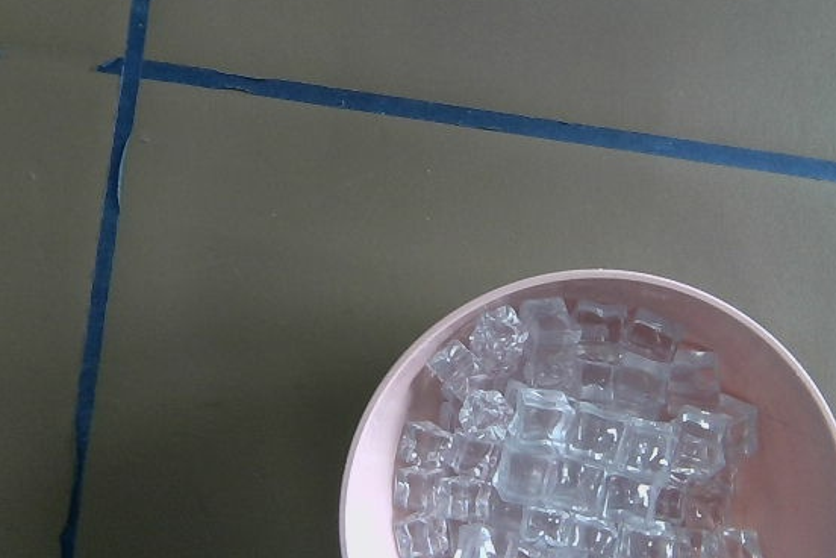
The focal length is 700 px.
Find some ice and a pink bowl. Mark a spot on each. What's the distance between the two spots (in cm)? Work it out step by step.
Ice: at (420, 534), depth ~ 32.5 cm
Pink bowl: at (797, 495), depth ~ 30.0 cm
Gap across the image ~ 16.5 cm
Depth gap = 32.5 - 30.0 = 2.5 cm
Straight-line distance = sqrt(gap across the image**2 + depth gap**2) = sqrt(16.5**2 + 2.5**2) = 16.7 cm
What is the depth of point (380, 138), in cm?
36.8
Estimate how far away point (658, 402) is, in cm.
31.7
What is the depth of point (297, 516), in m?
0.379
